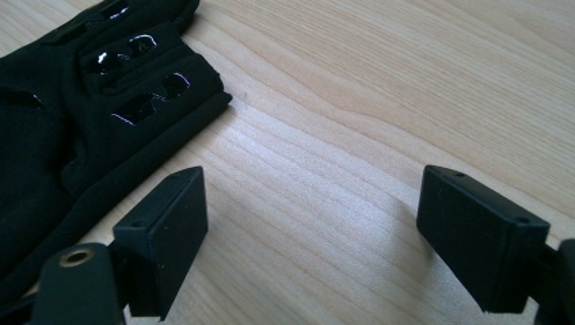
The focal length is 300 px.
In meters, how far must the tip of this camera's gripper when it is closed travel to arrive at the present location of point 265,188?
0.018

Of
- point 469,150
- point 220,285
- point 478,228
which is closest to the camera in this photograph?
point 478,228

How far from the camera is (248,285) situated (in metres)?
0.096

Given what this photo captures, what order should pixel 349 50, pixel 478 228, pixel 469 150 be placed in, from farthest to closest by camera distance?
pixel 349 50, pixel 469 150, pixel 478 228

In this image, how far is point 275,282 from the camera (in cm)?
9.7

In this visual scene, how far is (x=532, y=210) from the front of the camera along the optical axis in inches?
4.30

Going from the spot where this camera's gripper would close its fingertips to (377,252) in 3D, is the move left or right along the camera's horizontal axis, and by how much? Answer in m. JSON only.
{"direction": "right", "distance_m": 0.023}

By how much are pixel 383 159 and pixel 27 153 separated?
0.436 feet

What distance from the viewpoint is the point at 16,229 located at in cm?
9.5

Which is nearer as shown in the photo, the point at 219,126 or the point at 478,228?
the point at 478,228

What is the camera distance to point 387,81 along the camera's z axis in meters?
0.140

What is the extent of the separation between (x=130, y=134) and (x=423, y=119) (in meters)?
0.121

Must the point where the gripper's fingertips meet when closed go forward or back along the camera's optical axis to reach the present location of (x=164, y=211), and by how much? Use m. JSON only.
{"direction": "back", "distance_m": 0.047}

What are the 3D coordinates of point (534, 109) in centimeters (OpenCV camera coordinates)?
(11.2, -2.4, 13.3)

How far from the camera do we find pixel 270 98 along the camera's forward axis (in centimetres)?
13.5

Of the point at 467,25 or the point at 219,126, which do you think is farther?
the point at 467,25

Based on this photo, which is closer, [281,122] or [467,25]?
[281,122]

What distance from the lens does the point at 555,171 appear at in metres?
0.117

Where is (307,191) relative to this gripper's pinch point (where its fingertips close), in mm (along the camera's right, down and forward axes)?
(-1, 5, 0)

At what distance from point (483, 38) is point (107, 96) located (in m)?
0.184

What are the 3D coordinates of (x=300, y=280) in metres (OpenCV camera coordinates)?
(0.004, 0.039, 0.097)

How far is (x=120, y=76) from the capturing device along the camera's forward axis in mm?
123

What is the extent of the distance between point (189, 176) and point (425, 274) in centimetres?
8.3

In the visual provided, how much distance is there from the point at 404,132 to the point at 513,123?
49mm

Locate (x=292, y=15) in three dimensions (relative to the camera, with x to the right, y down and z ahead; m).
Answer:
(0.003, -0.082, 0.164)

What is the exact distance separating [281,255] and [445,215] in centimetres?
5.3

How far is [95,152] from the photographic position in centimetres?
10.7
